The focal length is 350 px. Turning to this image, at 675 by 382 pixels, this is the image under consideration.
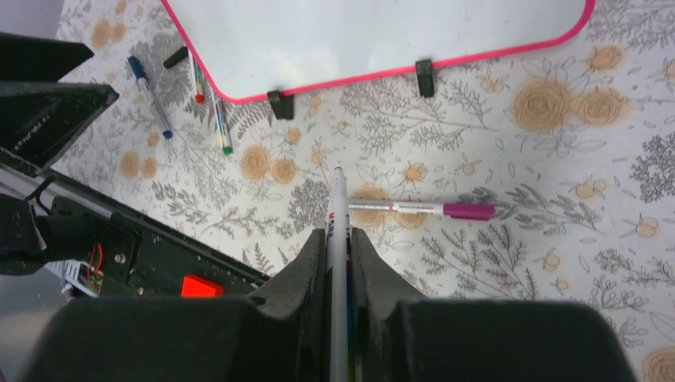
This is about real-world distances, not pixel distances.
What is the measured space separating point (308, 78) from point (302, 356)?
31.3 centimetres

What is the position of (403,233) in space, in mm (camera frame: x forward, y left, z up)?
(325, -60, -36)

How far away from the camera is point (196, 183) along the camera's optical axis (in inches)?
16.92

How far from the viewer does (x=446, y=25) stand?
0.274 meters

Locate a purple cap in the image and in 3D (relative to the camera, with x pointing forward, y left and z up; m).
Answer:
(470, 211), at (0.294, -0.111, -0.014)

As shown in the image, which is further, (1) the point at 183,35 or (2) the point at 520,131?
(1) the point at 183,35

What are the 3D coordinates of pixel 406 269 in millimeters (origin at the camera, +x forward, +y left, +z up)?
(322, -61, -70)

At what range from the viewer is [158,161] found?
1.506 feet

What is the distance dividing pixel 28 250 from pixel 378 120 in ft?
1.386

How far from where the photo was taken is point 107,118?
1.660 ft

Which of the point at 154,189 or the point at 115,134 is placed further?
the point at 115,134

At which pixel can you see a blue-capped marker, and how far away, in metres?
(150,95), 0.460 metres

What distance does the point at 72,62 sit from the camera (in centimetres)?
31.9

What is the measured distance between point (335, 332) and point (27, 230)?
47.6 cm

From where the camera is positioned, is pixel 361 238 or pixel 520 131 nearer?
pixel 361 238

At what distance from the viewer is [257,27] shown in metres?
0.316

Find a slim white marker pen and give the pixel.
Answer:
[337,195]

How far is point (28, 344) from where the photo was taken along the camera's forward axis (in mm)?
553

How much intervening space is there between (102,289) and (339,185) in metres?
0.483

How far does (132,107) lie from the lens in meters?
0.485
